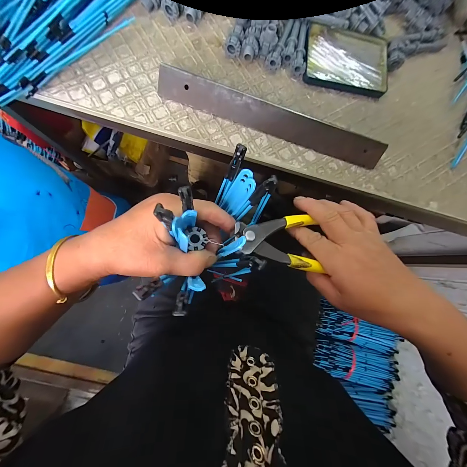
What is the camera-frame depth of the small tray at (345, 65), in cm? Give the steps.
Opposite edges: (306, 52), (387, 69)
Actual size across the line of sight ≈ 12.6 cm
Apparent size = √((387 − 306)² + (69 − 52)²) = 83 px
Focal length ≈ 210 px
Depth = focal length × actual size / apparent size = 210 × 12.6 / 83 = 31.9 cm
